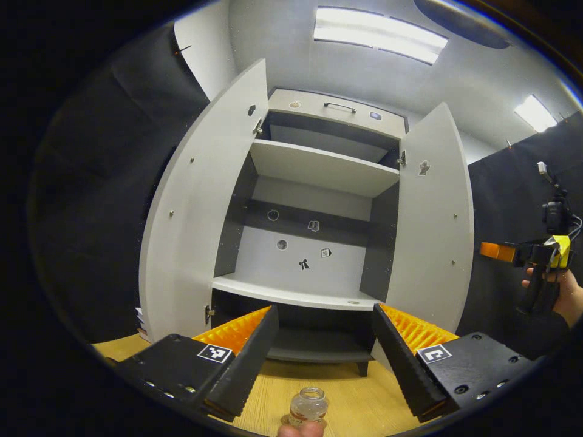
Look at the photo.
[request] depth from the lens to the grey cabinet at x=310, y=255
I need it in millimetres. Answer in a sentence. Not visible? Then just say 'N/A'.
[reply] The grey cabinet at x=310, y=255 is at a depth of 709 millimeters.
